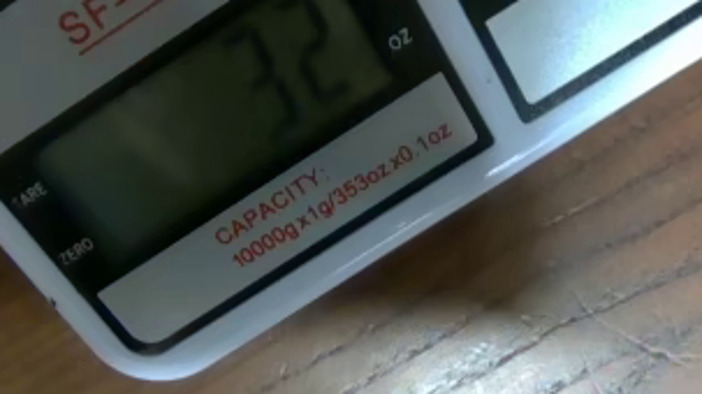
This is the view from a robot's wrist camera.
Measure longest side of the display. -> close to 0.052 m
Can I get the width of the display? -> Roughly 0.021 m.
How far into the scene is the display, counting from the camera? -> 0.113 m, roughly.
